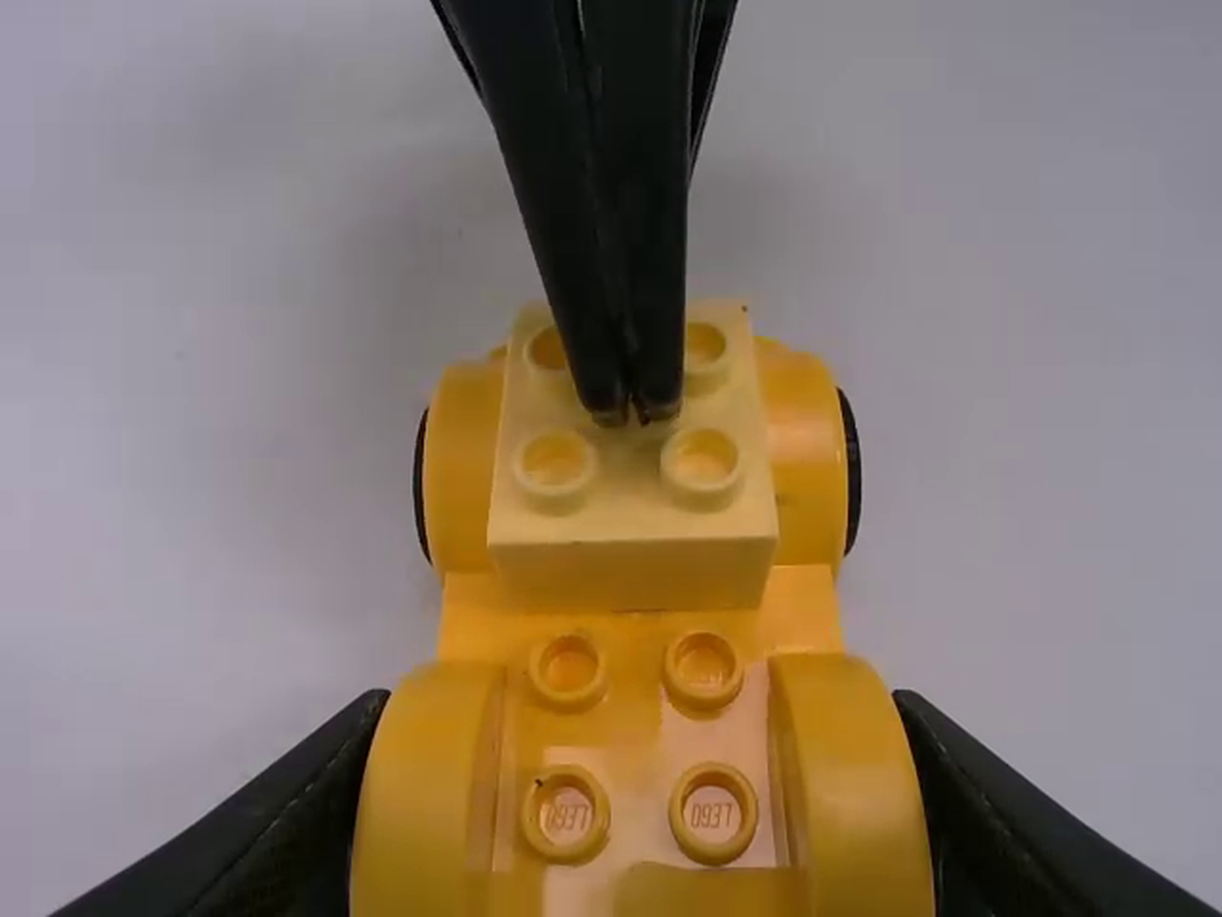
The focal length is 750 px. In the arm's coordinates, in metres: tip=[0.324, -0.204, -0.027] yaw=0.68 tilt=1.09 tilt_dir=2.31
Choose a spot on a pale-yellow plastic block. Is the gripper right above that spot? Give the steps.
Pale-yellow plastic block: pixel (631, 570)
Where the gripper would land: (631, 736)
Offset right in the image ≈ 0.001 m
Offset up in the image ≈ 0.014 m
Image right, in the arm's axes = (cos(yaw), sin(yaw)) = (cos(0.68), sin(0.68)) = (0.778, 0.629)
Image up, in the arm's axes = (-sin(yaw), cos(yaw)) = (-0.629, 0.778)
Move = offset right × image right + offset up × image up = 0.001 × (0.778, 0.629) + 0.014 × (-0.629, 0.778) = (-0.008, 0.012) m
Target = tip + move = (0.324, -0.204) + (-0.008, 0.012) = (0.316, -0.192) m
Distance to move = √((-0.008)² + 0.012²) = 0.014 m
Lined up (within 0.02 m)? 0.014 < 0.02, so yes
